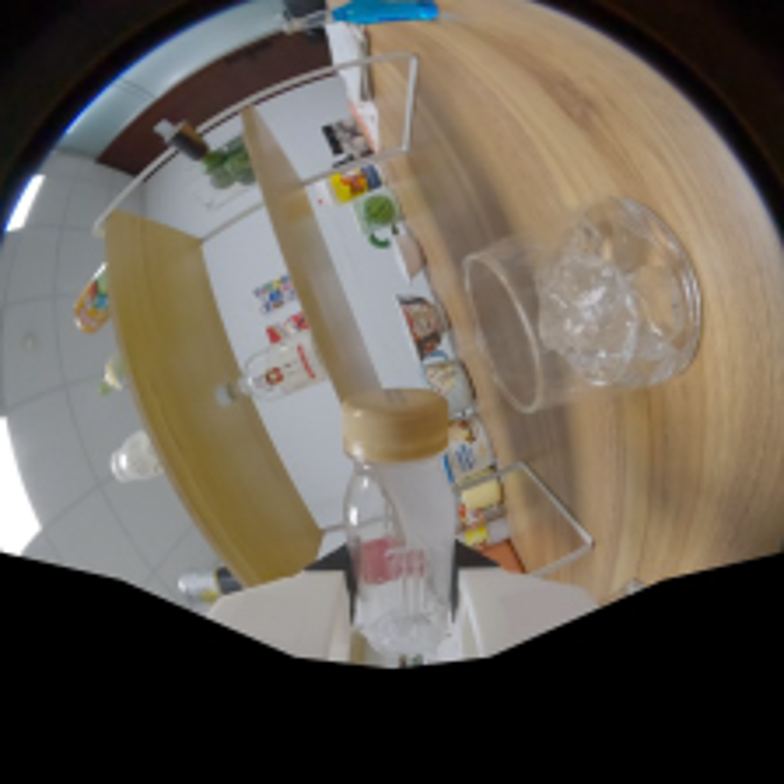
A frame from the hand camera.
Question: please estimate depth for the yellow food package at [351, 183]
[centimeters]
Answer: 53.6 cm

